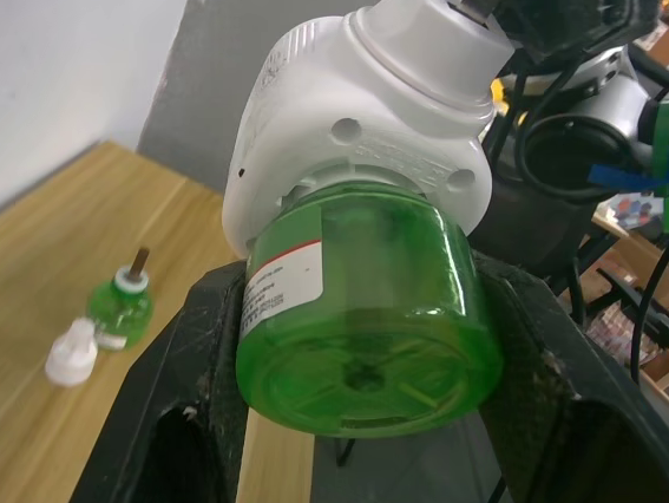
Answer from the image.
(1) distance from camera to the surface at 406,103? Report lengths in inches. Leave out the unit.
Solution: 3.3
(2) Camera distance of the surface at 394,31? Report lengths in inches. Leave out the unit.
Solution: 3.2
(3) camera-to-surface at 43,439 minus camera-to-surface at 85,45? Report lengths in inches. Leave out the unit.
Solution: -4.8
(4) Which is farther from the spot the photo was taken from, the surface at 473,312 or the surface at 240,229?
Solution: surface at 240,229
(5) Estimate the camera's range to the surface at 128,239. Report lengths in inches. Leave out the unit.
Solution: 16.2
